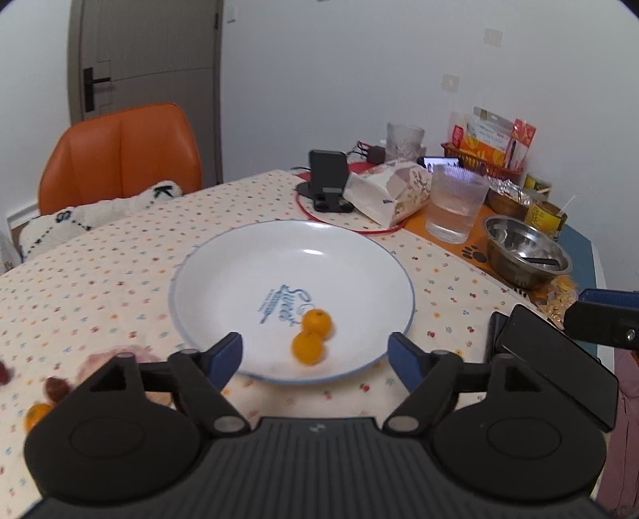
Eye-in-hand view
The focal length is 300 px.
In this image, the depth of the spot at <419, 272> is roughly 13.1 inches.
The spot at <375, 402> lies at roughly 7.8 inches from the camera.
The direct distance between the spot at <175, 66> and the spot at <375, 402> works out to 69.7 inches.
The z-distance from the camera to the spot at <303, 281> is 11.8 inches.
